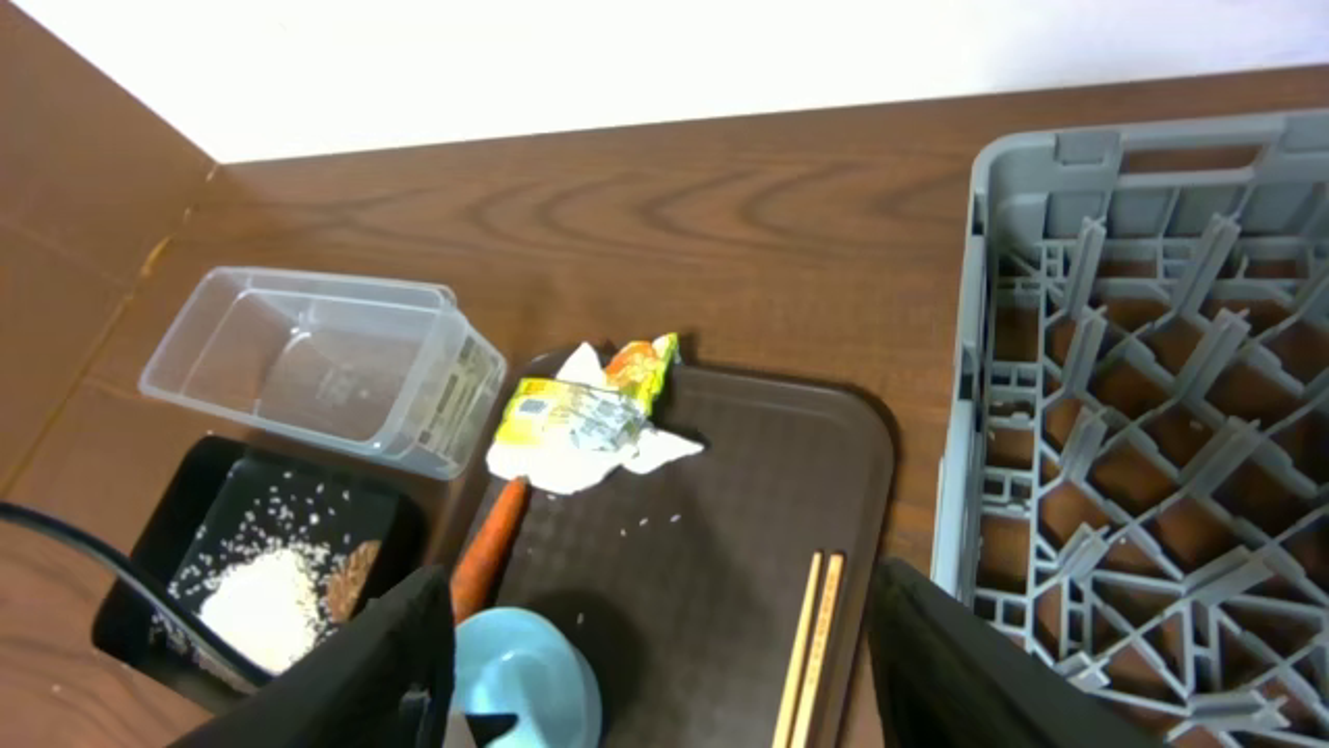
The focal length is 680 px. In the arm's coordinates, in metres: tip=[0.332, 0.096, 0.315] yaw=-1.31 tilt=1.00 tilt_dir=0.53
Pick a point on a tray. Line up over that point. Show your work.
Tray: pixel (657, 562)
Going straight down, the gripper lands at: (891, 720)
Offset right in the picture ≈ -0.132 m
Offset up in the picture ≈ 0.093 m
Picture right, in the arm's axes = (cos(yaw), sin(yaw)) = (cos(-1.31), sin(-1.31)) = (0.258, -0.966)
Picture up, in the arm's axes = (-sin(yaw), cos(yaw)) = (0.966, 0.258)
Move = offset right × picture right + offset up × picture up = -0.132 × (0.258, -0.966) + 0.093 × (0.966, 0.258) = (0.056, 0.152) m
Target = tip + move = (0.332, 0.096) + (0.056, 0.152) = (0.388, 0.248) m
Length of the move = √(0.056² + 0.152²) = 0.162 m
Lined up already (within 0.02 m)? 0.162 ≥ 0.02, so no
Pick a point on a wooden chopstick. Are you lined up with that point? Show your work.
Wooden chopstick: pixel (815, 572)
Going straight down, the gripper lands at: (891, 720)
Offset right in the picture ≈ -0.032 m
Offset up in the picture ≈ 0.079 m
Picture right, in the arm's axes = (cos(yaw), sin(yaw)) = (cos(-1.31), sin(-1.31)) = (0.258, -0.966)
Picture up, in the arm's axes = (-sin(yaw), cos(yaw)) = (0.966, 0.258)
Move = offset right × picture right + offset up × picture up = -0.032 × (0.258, -0.966) + 0.079 × (0.966, 0.258) = (0.068, 0.051) m
Target = tip + move = (0.332, 0.096) + (0.068, 0.051) = (0.400, 0.147) m
Length of the move = √(0.068² + 0.051²) = 0.085 m
Lined up (within 0.02 m)? 0.085 ≥ 0.02, so no
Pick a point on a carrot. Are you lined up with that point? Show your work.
Carrot: pixel (486, 551)
Going straight down, the gripper lands at: (891, 720)
Offset right in the picture ≈ -0.251 m
Offset up in the picture ≈ 0.106 m
Picture right, in the arm's axes = (cos(yaw), sin(yaw)) = (cos(-1.31), sin(-1.31)) = (0.258, -0.966)
Picture up, in the arm's axes = (-sin(yaw), cos(yaw)) = (0.966, 0.258)
Move = offset right × picture right + offset up × picture up = -0.251 × (0.258, -0.966) + 0.106 × (0.966, 0.258) = (0.038, 0.270) m
Target = tip + move = (0.332, 0.096) + (0.038, 0.270) = (0.370, 0.366) m
Length of the move = √(0.038² + 0.270²) = 0.273 m
Lined up (within 0.02 m)? 0.273 ≥ 0.02, so no
